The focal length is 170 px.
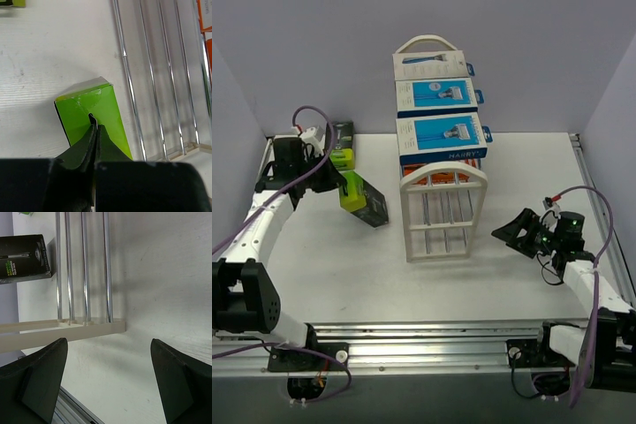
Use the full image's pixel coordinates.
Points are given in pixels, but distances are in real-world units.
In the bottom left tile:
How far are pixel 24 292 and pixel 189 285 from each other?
2.129ft

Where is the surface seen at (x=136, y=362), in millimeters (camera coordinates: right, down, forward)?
(45, 65, 251)

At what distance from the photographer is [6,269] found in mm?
411

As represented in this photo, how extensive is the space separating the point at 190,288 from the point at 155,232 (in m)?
0.085

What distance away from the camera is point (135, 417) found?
26.1 cm

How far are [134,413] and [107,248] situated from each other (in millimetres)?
250

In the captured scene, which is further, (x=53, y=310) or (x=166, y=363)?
(x=53, y=310)

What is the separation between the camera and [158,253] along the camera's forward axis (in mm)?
210

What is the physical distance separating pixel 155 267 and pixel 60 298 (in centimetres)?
24.7

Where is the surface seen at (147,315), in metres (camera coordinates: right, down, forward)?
(0.055, -0.003, 0.230)

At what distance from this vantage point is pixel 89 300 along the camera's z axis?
12.32 inches

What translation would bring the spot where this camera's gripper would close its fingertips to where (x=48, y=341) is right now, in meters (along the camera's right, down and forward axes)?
(-0.063, 0.007, 0.040)

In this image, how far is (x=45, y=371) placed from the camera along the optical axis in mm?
99

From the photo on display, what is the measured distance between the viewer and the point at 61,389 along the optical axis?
47.1 centimetres

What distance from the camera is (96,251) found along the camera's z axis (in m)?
0.307

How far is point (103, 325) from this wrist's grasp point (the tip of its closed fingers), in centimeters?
8.9

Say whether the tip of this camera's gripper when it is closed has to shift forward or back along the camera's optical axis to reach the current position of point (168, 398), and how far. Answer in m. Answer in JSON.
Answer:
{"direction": "back", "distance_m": 0.045}

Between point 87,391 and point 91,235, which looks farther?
point 87,391

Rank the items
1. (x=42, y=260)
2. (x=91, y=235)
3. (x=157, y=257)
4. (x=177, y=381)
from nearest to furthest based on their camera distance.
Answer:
1. (x=177, y=381)
2. (x=157, y=257)
3. (x=91, y=235)
4. (x=42, y=260)

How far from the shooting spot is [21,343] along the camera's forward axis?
173 mm

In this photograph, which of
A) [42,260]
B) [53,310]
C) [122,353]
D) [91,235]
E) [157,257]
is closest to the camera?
[157,257]

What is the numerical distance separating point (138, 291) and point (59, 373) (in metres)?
0.158

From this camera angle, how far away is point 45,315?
1.708 ft

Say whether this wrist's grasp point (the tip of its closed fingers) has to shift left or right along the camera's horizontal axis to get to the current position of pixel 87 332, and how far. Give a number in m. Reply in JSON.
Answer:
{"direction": "left", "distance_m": 0.023}

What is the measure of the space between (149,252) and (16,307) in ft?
2.565

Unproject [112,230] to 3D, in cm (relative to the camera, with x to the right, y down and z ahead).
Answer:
(0.9, -13.8, 27.2)

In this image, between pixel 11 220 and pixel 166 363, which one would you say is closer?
pixel 166 363
